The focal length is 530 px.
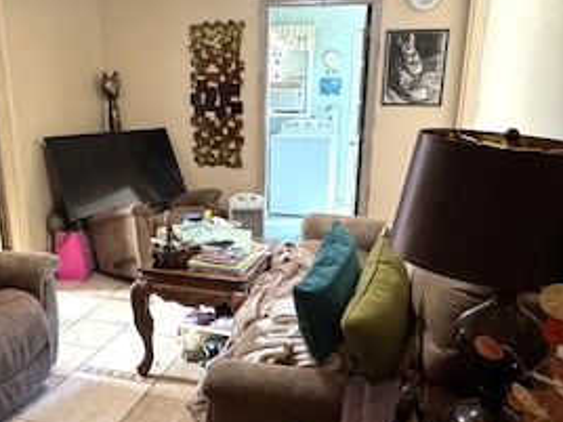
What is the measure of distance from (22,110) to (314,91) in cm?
327

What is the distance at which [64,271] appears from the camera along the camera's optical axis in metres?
3.72

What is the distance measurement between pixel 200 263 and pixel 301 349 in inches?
35.5

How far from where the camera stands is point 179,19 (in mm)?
4236

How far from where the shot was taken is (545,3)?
5.63 feet

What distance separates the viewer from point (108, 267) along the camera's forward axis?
380cm

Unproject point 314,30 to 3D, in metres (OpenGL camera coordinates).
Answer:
(0.32, 1.91, -5.90)

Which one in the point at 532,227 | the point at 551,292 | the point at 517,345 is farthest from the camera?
the point at 517,345

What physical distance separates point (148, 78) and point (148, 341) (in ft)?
8.55

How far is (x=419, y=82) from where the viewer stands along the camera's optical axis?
3944 millimetres

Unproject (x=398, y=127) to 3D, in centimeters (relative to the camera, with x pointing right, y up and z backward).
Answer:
(84, 59, -402)

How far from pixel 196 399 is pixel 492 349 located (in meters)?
1.35

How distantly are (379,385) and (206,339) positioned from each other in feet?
4.96

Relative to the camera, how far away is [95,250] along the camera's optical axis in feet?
12.6

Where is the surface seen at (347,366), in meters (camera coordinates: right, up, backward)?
(0.18, -0.46, -1.50)

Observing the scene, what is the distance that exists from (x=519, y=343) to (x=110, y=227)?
3174 millimetres

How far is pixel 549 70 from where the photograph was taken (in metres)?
1.63

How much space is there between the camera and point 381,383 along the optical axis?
4.72 ft

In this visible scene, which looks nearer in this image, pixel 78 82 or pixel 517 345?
pixel 517 345

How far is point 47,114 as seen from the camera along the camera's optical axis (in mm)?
3760

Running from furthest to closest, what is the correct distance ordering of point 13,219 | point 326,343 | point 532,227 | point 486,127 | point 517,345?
point 13,219
point 486,127
point 326,343
point 517,345
point 532,227

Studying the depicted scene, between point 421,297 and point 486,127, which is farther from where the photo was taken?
point 486,127

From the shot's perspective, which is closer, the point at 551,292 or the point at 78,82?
the point at 551,292
